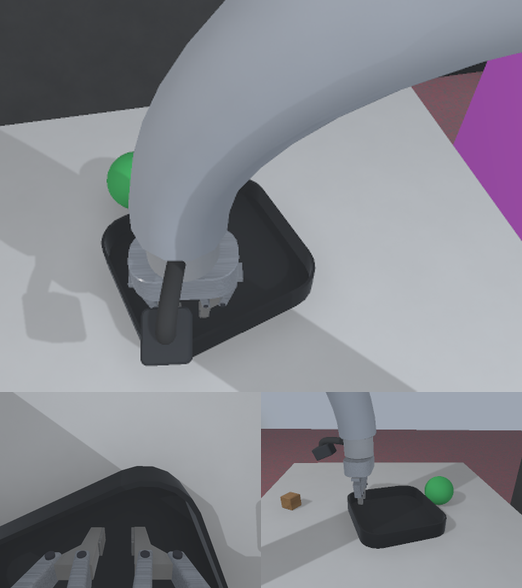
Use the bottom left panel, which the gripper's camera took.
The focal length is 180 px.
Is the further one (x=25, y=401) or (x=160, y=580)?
(x=160, y=580)

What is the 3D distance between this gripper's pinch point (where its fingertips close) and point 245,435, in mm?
101

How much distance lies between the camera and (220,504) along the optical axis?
0.440ft

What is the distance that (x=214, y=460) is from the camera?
121mm

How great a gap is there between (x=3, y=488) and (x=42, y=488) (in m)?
0.03

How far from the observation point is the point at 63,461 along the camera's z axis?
0.12 metres

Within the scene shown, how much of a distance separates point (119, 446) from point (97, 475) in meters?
0.03

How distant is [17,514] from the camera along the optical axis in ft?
0.45

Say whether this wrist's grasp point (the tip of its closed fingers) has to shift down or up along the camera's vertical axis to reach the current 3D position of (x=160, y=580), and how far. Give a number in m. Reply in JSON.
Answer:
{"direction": "down", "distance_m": 0.054}

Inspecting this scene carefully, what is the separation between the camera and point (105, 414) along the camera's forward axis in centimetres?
10.9

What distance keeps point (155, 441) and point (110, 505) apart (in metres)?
0.05

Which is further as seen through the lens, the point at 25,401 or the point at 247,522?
the point at 247,522

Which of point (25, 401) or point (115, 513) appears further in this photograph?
point (115, 513)

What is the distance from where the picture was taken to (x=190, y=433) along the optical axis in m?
0.11

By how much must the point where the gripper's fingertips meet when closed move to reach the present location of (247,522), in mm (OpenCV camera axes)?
(99, -2, 29)

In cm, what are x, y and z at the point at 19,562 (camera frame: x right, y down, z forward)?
(-9.3, 6.1, 15.1)

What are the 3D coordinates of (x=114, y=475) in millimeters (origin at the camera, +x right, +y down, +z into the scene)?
(-11, -9, 119)

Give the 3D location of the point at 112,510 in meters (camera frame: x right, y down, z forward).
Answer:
(-0.013, 0.015, 0.132)

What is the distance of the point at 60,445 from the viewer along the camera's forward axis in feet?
0.38

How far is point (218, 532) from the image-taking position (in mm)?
144

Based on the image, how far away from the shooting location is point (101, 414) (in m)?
0.11

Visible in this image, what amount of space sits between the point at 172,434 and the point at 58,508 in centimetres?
8.5

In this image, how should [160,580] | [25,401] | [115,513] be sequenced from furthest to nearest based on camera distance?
[160,580] → [115,513] → [25,401]

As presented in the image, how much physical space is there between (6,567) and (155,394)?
177mm

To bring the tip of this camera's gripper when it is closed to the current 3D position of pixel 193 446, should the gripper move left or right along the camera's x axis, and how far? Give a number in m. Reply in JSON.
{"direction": "right", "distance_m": 0.048}

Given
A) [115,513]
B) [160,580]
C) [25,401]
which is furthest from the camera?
[160,580]

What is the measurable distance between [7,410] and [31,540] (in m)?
0.09
